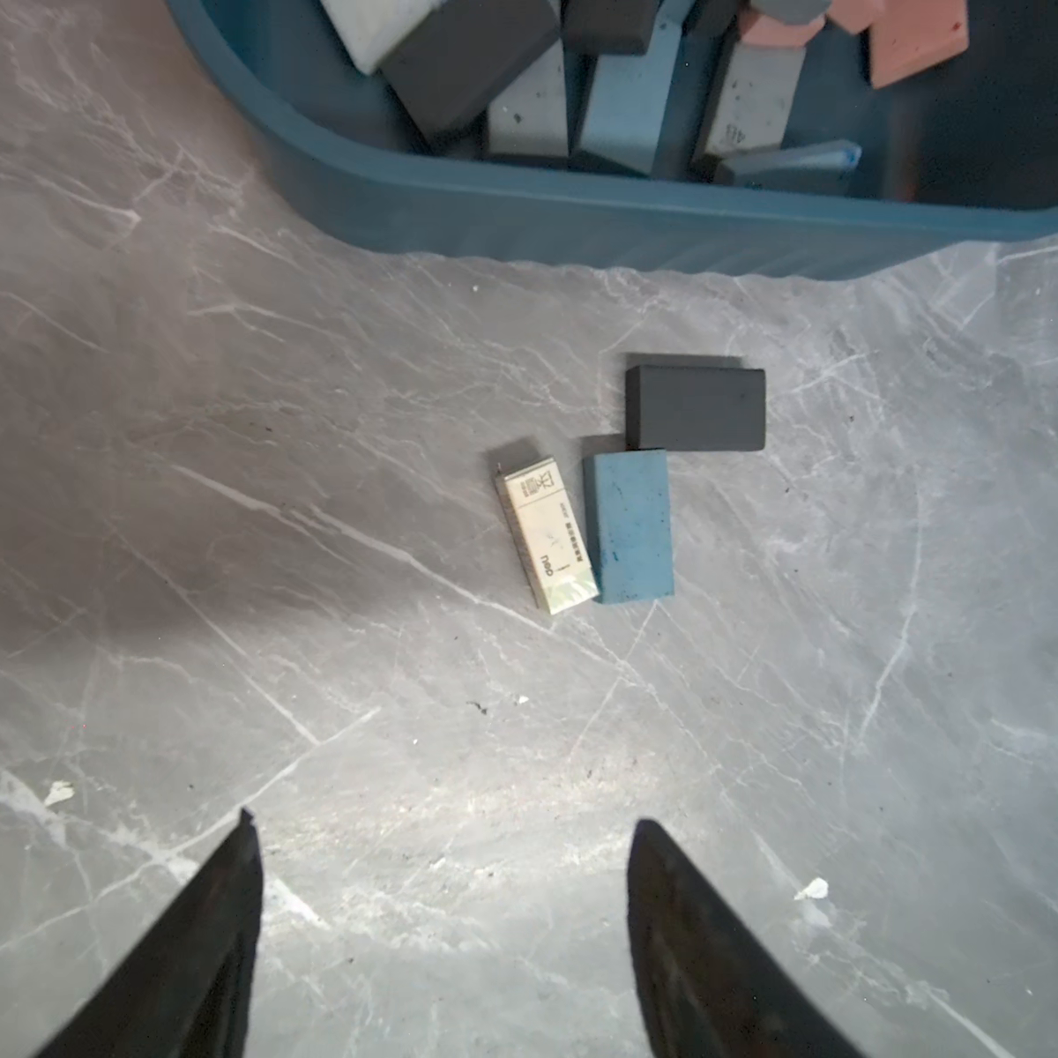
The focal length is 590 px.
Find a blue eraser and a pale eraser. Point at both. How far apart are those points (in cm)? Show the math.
Blue eraser: pixel (630, 545), depth ≈ 18.4 cm
Pale eraser: pixel (531, 490), depth ≈ 17.6 cm
Difference across the image ≈ 3.6 cm
Depth difference = 18.4 - 17.6 = 0.8 cm
Distance = √(difference across the image² + depth difference²) = √(3.6² + 0.8²) = 3.7 cm
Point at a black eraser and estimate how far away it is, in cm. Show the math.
Position in the image: (695, 409)
Edges: (626, 407), (765, 407)
Apparent size = 765 - 626 = 139 px
Real size ≈ 4.7 cm
Distance from the camera = focal length · real size / apparent size = 590 · 4.7 / 139 = 19.9 cm
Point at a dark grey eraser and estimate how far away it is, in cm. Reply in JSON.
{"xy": [478, 41], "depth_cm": 16.3}
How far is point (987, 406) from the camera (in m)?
0.22
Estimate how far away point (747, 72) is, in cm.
18.5
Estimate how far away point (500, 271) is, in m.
0.19
